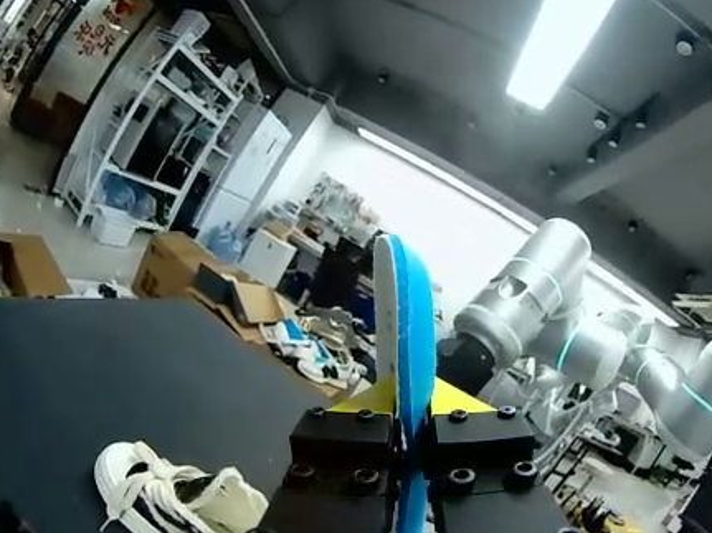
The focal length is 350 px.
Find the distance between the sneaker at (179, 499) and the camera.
approximately 0.23 metres

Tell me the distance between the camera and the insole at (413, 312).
approximately 0.10 metres

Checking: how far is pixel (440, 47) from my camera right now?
approximately 3.20 metres

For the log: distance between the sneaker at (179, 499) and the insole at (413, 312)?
approximately 0.30 metres

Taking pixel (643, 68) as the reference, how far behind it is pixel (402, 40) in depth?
approximately 1.79 metres

